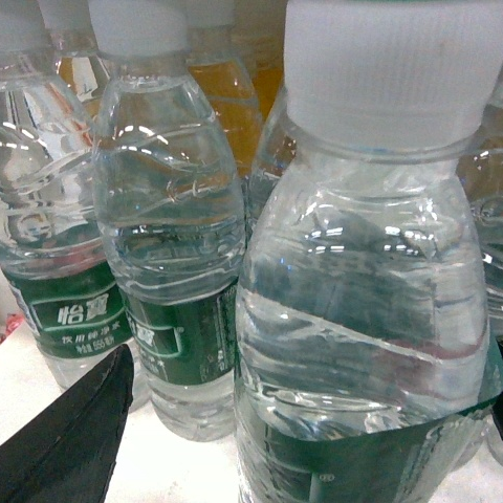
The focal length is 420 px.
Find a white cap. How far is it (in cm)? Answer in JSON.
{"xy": [143, 28], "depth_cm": 13.5}
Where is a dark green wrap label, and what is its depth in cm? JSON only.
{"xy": [74, 313], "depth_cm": 20.6}
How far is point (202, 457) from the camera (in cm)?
24.1
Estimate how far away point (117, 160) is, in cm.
15.5
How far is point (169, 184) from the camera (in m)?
0.156
